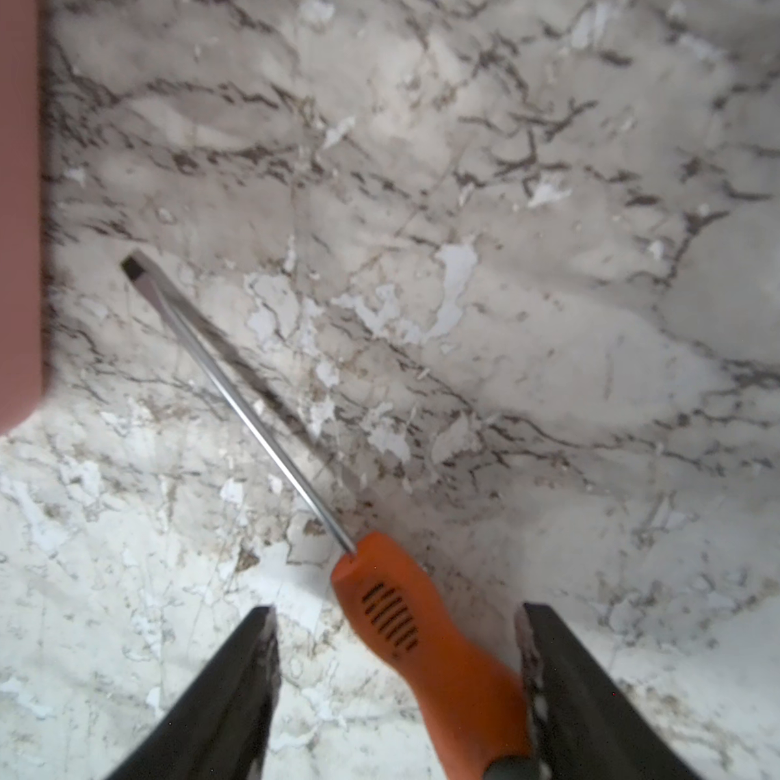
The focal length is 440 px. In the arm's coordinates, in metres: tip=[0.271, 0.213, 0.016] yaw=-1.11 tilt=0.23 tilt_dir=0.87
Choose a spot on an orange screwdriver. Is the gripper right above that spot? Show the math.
Orange screwdriver: pixel (470, 694)
Going straight down, the gripper lands at: (389, 637)
Gap right in the image: about 0.017 m
Gap up in the image: about -0.003 m
Image right, in the arm's axes = (cos(yaw), sin(yaw)) = (cos(-1.11), sin(-1.11)) = (0.445, -0.896)
Image up, in the arm's axes = (-sin(yaw), cos(yaw)) = (0.896, 0.445)
Move = gap right * image right + gap up * image up = 0.017 * (0.445, -0.896) + (-0.003) * (0.896, 0.445) = (0.005, -0.017) m
New position = tip + move = (0.271, 0.213) + (0.005, -0.017) = (0.276, 0.196) m
Distance to move = sqrt(0.005^2 + (-0.017)^2) = 0.018 m
Lined up (within 0.02 m)? 0.018 < 0.02, so yes
